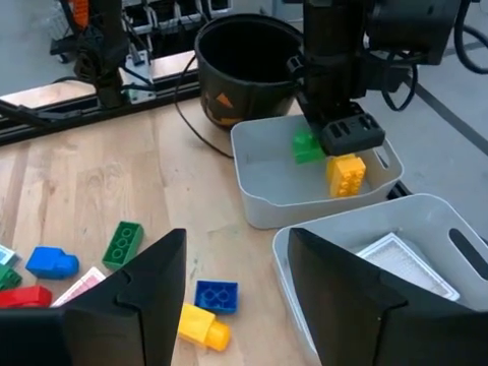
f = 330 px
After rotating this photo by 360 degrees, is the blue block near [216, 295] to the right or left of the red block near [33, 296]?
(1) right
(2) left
(1)
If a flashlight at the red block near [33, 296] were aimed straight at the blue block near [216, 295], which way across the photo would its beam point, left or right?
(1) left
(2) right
(2)
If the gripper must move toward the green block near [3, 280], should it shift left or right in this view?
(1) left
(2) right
(1)
